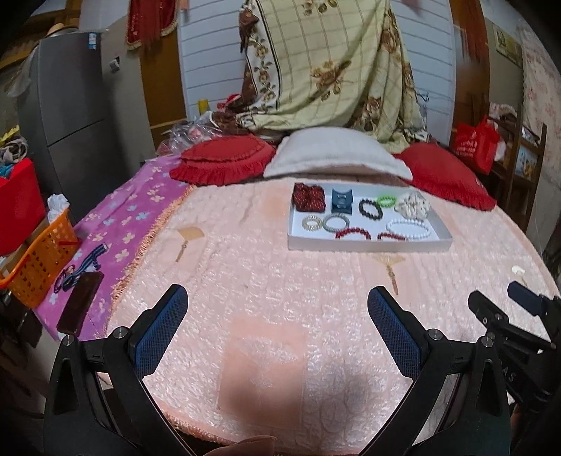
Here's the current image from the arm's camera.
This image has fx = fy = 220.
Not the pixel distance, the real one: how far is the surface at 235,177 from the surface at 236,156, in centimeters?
around 6.7 cm

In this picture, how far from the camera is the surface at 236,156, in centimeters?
around 60.2 cm

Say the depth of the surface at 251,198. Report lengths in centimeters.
around 53.2 cm

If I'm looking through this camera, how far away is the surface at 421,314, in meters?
around 0.249 m

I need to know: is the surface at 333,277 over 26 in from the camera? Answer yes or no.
no

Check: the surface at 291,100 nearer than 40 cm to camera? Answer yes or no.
no

